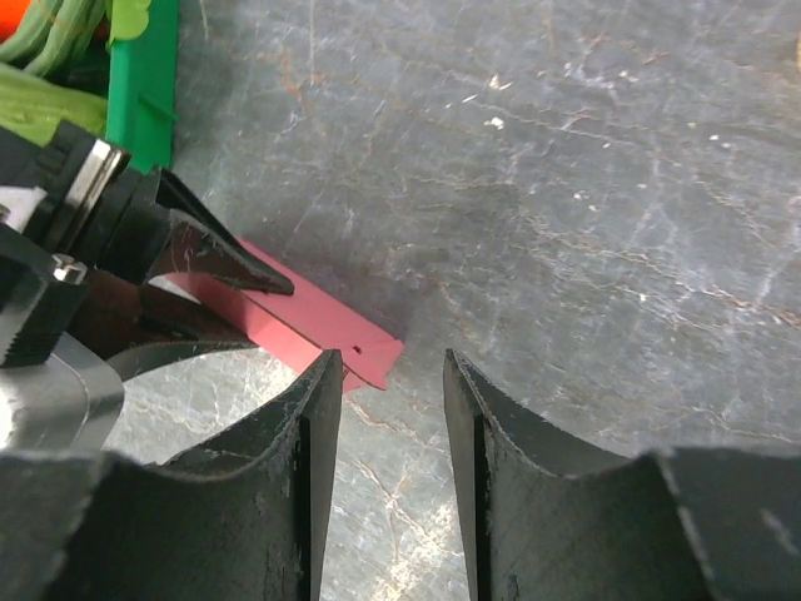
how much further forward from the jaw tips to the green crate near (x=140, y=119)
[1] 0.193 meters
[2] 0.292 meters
[1] 0.193 meters
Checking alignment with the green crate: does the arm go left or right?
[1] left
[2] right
[1] left
